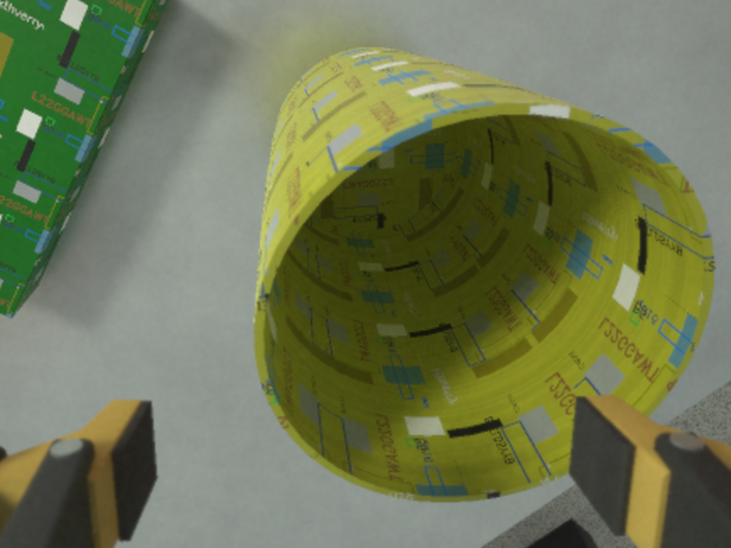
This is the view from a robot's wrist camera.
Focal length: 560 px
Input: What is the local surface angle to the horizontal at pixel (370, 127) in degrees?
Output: 90
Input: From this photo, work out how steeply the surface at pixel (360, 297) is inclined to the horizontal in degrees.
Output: 88
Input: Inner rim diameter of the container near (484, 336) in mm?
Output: 124
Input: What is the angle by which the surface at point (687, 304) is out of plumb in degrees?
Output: 0
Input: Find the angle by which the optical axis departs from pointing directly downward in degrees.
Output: 29
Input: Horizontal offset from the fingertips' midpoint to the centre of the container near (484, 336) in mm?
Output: 42
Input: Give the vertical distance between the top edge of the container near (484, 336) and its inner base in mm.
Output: 213
